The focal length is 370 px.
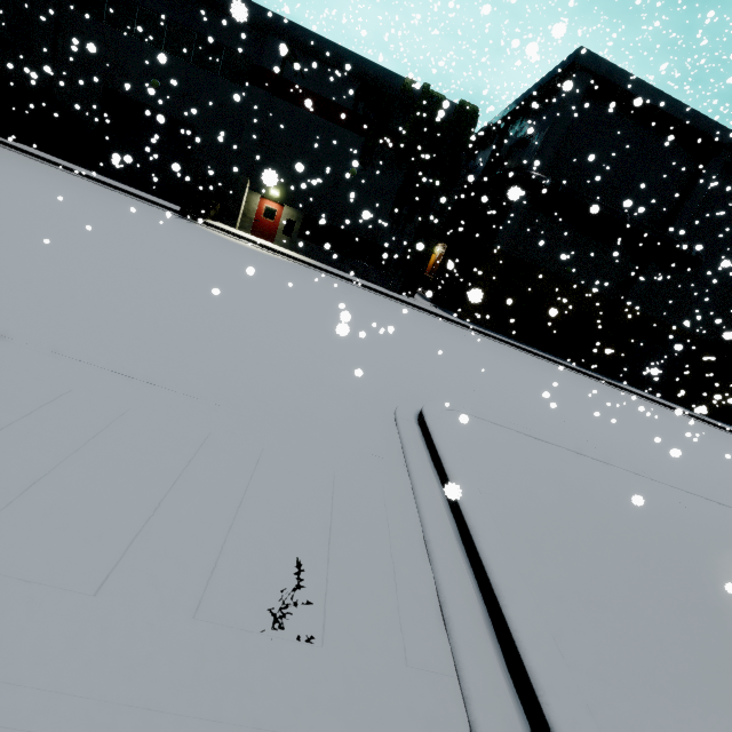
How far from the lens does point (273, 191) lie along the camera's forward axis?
70.9 ft

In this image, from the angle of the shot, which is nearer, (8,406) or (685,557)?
(8,406)

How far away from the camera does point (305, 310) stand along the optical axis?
10836mm

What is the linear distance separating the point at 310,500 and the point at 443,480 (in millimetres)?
1814

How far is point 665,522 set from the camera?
5742 millimetres

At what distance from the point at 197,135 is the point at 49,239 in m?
16.7

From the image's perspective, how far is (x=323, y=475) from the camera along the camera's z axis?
3.96 m

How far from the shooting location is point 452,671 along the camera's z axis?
2.53 m

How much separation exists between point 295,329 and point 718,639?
7949mm

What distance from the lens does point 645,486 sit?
699cm

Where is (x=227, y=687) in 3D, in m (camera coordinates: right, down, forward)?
(-0.75, 1.74, 1.97)

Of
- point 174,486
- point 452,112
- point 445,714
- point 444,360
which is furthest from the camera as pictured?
point 452,112

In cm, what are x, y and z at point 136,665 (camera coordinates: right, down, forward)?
(-120, 157, 192)

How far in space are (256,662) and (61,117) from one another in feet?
94.0

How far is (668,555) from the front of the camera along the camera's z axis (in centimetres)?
476

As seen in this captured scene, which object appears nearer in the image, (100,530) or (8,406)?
(100,530)

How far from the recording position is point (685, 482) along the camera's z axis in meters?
9.44

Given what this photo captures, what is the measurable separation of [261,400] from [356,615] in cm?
297

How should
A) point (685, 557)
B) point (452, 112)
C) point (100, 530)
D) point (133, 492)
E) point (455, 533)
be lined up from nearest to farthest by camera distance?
1. point (100, 530)
2. point (133, 492)
3. point (455, 533)
4. point (685, 557)
5. point (452, 112)

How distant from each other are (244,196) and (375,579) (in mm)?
23182

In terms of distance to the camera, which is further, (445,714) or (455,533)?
(455,533)

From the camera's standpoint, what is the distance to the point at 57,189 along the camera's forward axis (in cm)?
1352

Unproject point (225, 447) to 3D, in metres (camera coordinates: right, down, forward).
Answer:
(-1.44, 0.84, 3.77)
